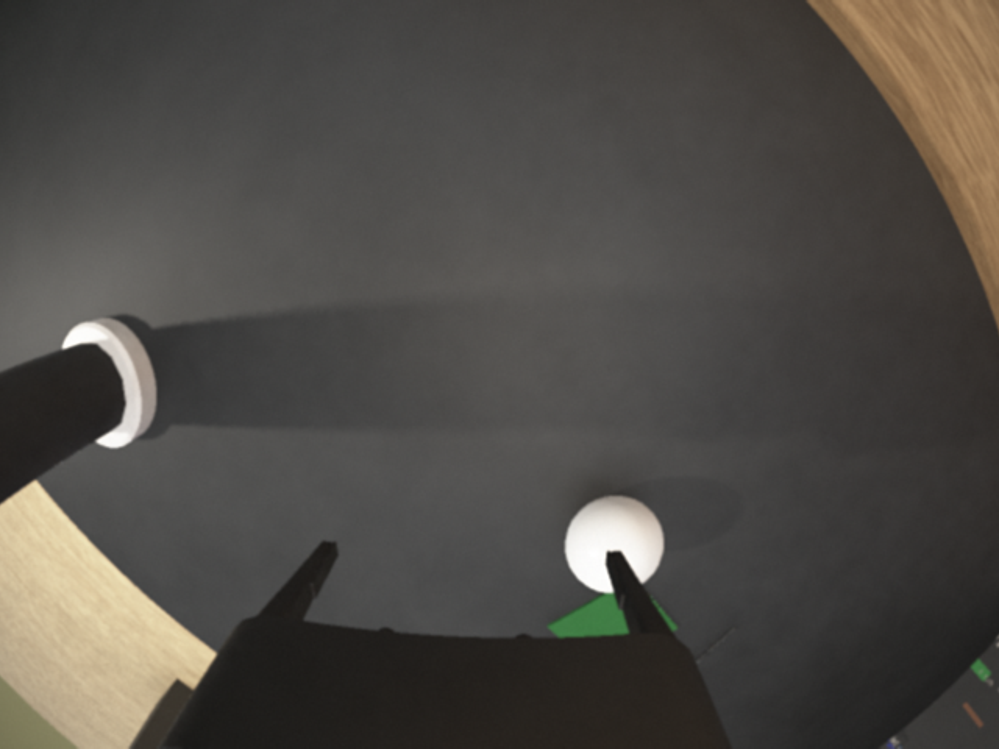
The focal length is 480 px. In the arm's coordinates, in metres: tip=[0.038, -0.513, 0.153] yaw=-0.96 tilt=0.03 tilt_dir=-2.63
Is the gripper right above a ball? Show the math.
Ball: at (614, 532)
Spot straight below the gripper: (481, 441)
Error right in the image ≈ 0.072 m
Error up in the image ≈ -0.032 m
Image right, in the arm's axes = (cos(yaw), sin(yaw)) = (cos(-0.96), sin(-0.96)) = (0.574, -0.819)
Image up, in the arm's axes = (-sin(yaw), cos(yaw)) = (0.819, 0.574)
Move = error right · image right + error up · image up = 0.072 · (0.574, -0.819) + (-0.032) · (0.819, 0.574) = (0.015, -0.077) m
Goal = tip + move = (0.038, -0.513) + (0.015, -0.077) = (0.053, -0.590) m
Distance to move = √(0.015² + (-0.077)²) = 0.078 m
Lined up (within 0.02 m)? 0.078 ≥ 0.02, so no
